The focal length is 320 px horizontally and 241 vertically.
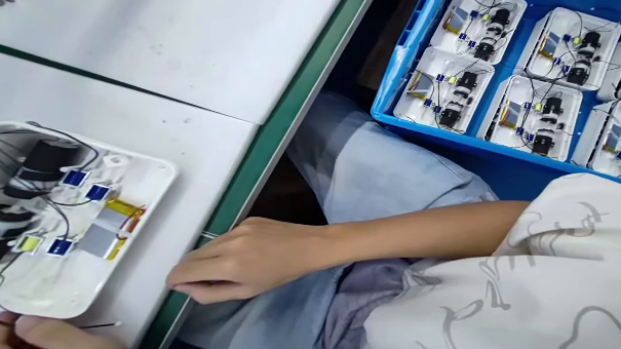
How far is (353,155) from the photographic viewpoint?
46.3 centimetres

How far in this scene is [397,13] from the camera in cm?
60.7

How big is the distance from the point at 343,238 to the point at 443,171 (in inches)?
8.23

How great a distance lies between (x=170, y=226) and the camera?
1.177ft

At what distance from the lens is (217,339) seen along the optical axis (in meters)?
0.551

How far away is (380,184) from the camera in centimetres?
44.5

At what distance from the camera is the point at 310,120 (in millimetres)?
505

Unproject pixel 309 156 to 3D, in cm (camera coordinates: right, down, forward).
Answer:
(0.0, -3.9, 52.3)

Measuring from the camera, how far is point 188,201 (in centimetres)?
35.4

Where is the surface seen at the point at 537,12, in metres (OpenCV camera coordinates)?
(0.414, -0.399, 0.462)

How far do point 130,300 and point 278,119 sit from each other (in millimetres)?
252

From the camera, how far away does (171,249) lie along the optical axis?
36.5cm

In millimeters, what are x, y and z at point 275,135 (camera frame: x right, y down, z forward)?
(-33, -53, 343)

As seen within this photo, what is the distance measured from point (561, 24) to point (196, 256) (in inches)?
27.89

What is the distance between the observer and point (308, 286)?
0.504 meters
